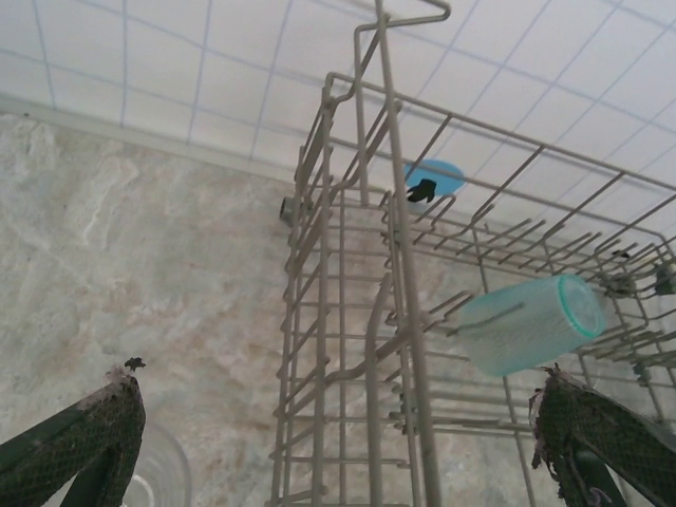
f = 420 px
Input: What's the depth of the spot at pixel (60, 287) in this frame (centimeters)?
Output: Approximately 34.0cm.
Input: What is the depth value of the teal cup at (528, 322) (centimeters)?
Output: Approximately 33.2cm.
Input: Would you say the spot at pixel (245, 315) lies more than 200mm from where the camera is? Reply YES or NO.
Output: YES.
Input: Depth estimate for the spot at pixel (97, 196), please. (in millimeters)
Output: Approximately 397mm.
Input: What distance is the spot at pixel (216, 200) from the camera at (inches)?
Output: Approximately 17.5in.
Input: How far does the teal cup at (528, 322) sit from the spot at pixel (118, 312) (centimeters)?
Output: Approximately 33.8cm.
